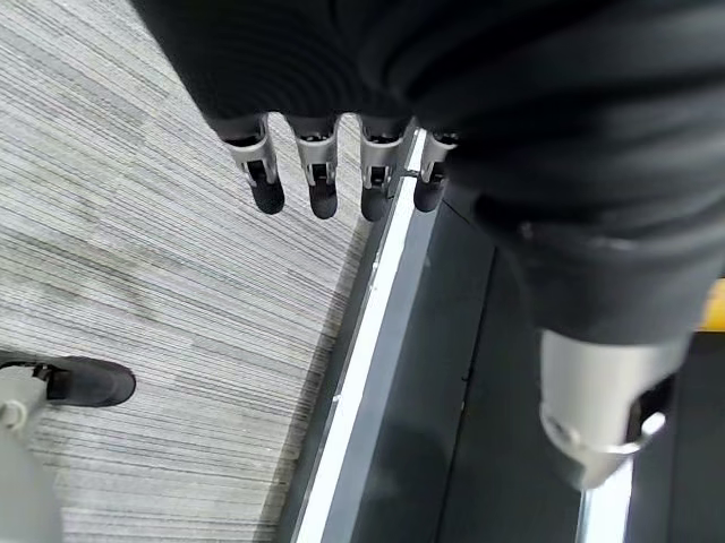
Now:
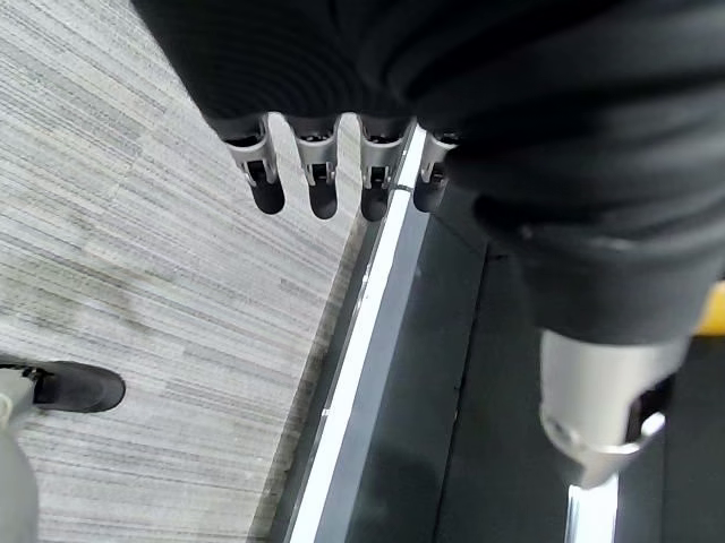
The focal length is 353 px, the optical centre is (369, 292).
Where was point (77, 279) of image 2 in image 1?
[84, 274]
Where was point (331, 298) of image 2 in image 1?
[338, 288]
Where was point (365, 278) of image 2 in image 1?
[374, 267]
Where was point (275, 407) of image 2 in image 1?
[283, 398]
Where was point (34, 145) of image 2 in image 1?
[35, 135]
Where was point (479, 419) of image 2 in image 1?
[487, 410]
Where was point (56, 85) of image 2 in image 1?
[55, 71]
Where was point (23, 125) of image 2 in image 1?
[23, 114]
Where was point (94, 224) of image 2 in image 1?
[99, 217]
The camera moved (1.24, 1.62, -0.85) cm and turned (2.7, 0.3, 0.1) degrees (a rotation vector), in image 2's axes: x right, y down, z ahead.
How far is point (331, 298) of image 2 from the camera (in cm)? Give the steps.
In image 1: (338, 288)
Lens distortion: small
Without the rotation = (338, 288) rotated by (-2.7, -0.3, -0.1) degrees = (336, 305)
Disparity in y = 305 - 298 = 7 px, too small to triangulate
Estimated depth ~ 80.1 cm
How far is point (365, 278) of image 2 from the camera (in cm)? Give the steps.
In image 1: (374, 267)
Lens distortion: small
Without the rotation = (374, 267) rotated by (-2.7, -0.3, -0.1) degrees = (372, 284)
Disparity in x = 372 - 365 = 7 px, too small to triangulate
Estimated depth ~ 71.3 cm
